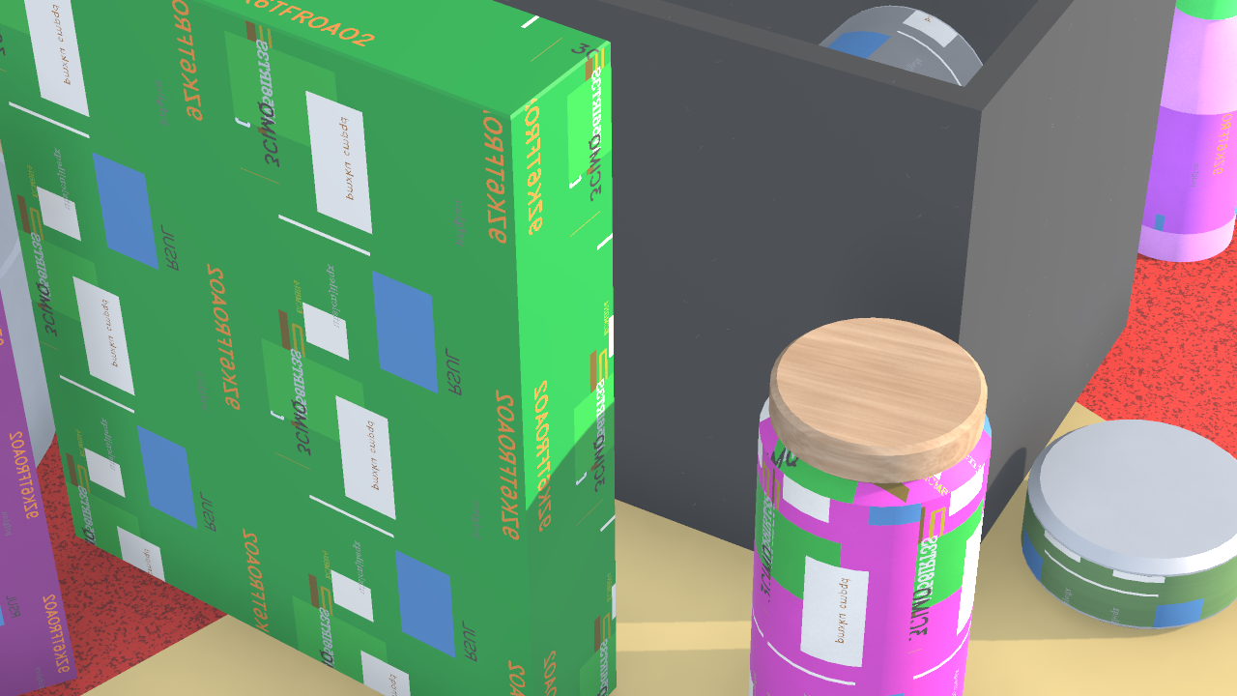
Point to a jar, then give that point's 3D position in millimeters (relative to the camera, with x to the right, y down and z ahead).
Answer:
[868,513], at (76, 51, 764)

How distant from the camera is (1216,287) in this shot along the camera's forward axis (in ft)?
3.51

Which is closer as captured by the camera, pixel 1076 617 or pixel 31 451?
pixel 31 451

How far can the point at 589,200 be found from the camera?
74.3 centimetres

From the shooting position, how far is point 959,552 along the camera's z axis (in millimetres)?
788

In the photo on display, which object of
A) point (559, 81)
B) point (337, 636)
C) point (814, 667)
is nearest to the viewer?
point (559, 81)

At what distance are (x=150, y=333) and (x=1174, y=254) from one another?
465mm

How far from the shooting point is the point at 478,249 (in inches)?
28.58

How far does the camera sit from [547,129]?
2.322 feet

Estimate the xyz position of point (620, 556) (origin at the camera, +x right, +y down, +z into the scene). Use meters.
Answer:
(0.001, 0.078, 0.940)

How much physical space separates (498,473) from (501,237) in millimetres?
93

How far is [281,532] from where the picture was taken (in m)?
0.87

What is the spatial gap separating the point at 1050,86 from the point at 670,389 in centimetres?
18.1

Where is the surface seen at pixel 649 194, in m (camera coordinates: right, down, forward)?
(0.011, -0.053, 0.867)

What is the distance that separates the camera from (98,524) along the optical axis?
935 millimetres

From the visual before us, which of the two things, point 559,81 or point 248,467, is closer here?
point 559,81

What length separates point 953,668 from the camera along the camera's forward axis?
82.5 cm

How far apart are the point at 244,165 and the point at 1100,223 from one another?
352mm
